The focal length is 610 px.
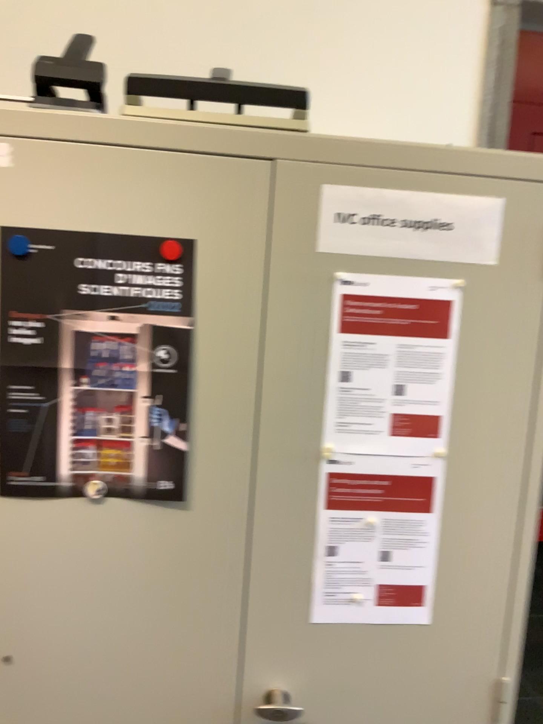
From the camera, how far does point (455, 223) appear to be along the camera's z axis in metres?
0.98

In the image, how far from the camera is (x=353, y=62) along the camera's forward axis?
144cm

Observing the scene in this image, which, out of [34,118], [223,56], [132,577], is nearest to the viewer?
[34,118]

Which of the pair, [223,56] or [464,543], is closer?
[464,543]

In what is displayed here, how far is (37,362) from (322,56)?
100 centimetres

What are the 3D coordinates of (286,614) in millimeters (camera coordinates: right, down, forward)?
(26, 441, 1030)

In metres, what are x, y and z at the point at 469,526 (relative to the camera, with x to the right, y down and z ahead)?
(0.34, 0.29, 1.04)

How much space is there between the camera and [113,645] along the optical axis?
101 centimetres

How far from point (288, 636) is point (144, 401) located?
47 centimetres

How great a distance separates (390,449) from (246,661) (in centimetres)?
44

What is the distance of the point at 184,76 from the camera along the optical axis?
1382 mm

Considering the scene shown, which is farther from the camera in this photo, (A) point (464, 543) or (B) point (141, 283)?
(A) point (464, 543)

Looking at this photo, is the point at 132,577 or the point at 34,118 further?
the point at 132,577

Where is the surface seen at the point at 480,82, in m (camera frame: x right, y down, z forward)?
(0.51, -0.66, 1.48)

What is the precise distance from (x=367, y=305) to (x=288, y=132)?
0.30 meters

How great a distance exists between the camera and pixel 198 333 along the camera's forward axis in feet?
3.16

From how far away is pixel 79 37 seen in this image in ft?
3.50

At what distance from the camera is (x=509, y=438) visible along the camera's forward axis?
1.03 m

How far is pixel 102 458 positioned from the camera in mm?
970

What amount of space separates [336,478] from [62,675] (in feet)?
1.85

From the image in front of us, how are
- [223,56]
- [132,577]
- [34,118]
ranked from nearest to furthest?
[34,118] → [132,577] → [223,56]

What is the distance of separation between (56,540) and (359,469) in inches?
19.9

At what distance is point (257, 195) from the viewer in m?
0.95
